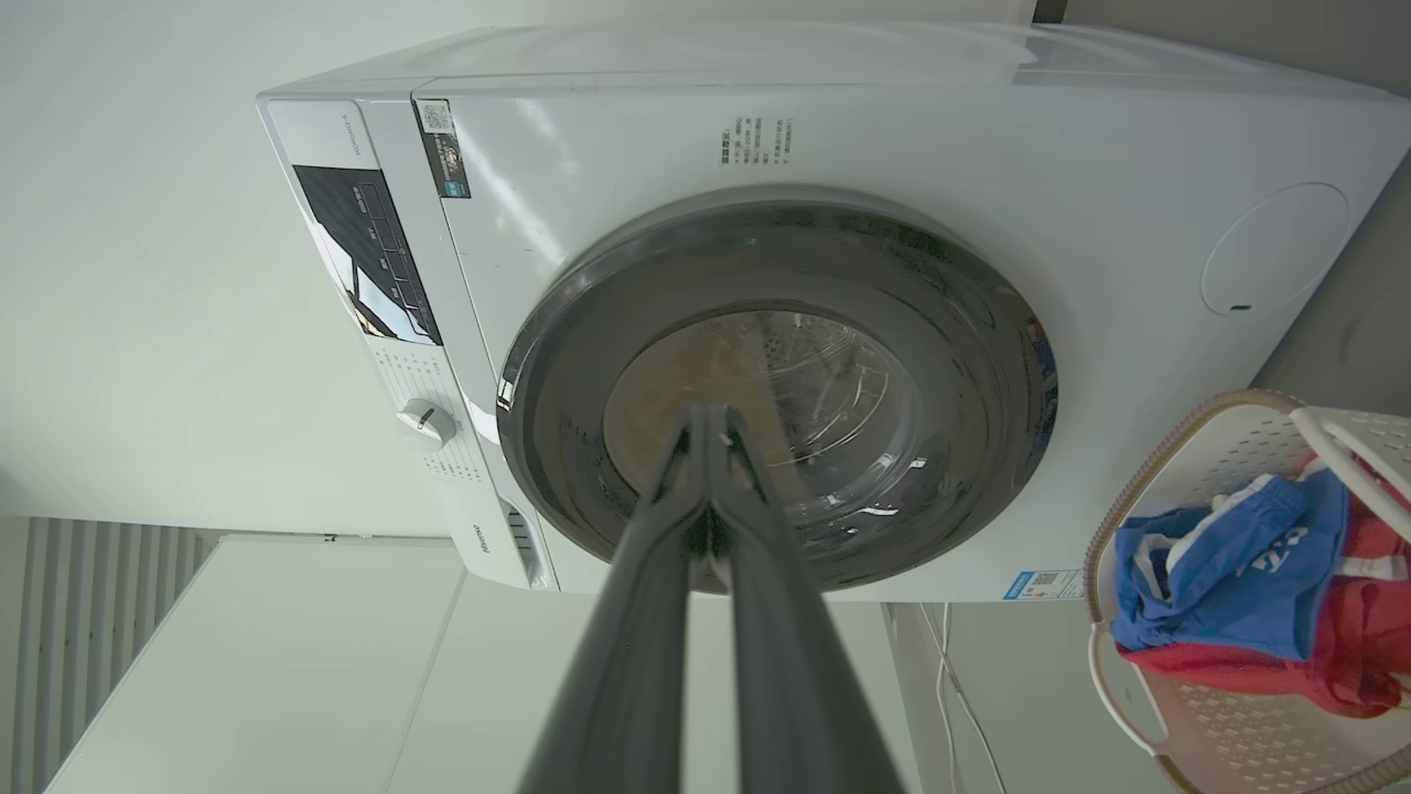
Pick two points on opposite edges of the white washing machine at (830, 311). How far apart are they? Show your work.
True size ≈ 80.6 cm
Opposite edges: (348, 307), (1295, 315)
Apparent size = √((1295 − 348)² + (315 − 307)²) = 947 px
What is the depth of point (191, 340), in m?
1.213
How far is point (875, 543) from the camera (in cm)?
58.8
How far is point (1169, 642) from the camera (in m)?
0.430
